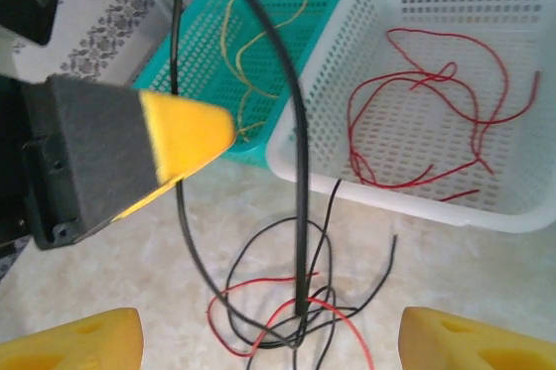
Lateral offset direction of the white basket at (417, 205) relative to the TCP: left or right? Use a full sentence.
The white basket at (417, 205) lies to the gripper's right.
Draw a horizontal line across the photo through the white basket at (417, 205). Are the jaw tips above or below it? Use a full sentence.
The jaw tips appear below the white basket at (417, 205) in the photo.
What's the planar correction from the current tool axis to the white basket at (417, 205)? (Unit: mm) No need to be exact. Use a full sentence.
In the gripper's frame, pointing the fingers straight at the white basket at (417, 205) calls for a shift of 123 millimeters right and 86 millimeters down.
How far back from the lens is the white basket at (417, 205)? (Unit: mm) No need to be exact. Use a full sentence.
The white basket at (417, 205) lies at roughly 321 millimeters from the camera.
